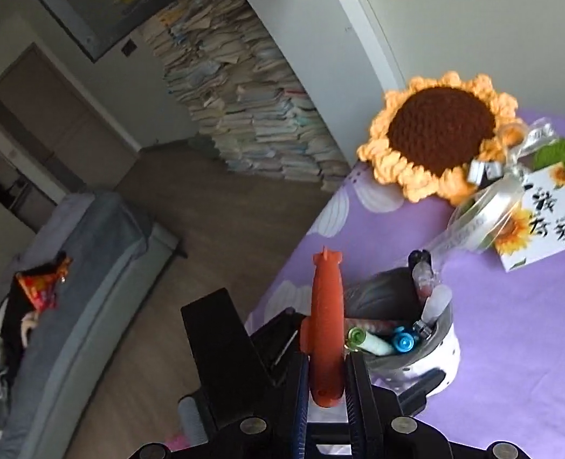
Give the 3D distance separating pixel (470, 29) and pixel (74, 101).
3.87 m
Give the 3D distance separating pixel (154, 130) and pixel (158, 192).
0.93 m
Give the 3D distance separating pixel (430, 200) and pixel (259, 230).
1.07 m
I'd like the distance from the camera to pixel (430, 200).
0.35 m
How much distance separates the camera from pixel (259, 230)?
1.39 m
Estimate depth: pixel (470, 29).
0.47 m
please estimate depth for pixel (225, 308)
0.16 m
